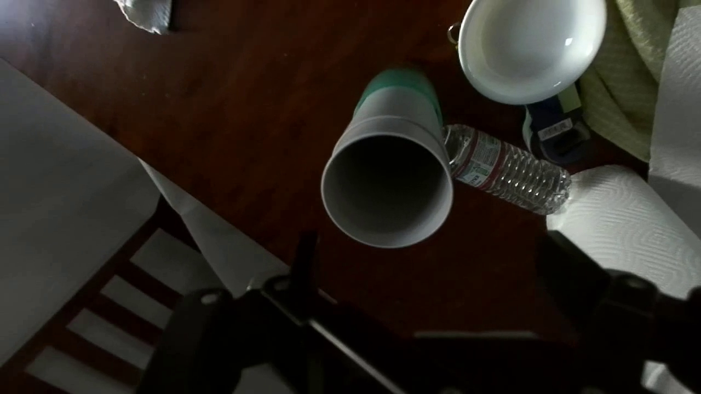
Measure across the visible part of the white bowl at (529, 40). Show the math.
True size ≈ 13.2 cm
Edges: (459, 52), (596, 52)
Size in the image = 596 - 459 = 137 px
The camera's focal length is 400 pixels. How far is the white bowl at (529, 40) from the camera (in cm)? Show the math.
Depth = focal length · true size / size in the image = 400 · 13.2 / 137 = 38.5 cm
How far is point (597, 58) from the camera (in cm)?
42.6
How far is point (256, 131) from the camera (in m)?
0.56
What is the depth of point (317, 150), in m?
0.56
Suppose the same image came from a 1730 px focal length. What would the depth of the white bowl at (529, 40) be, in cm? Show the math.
Depth = focal length · true size / size in the image = 1730 · 13.2 / 137 = 166.7 cm
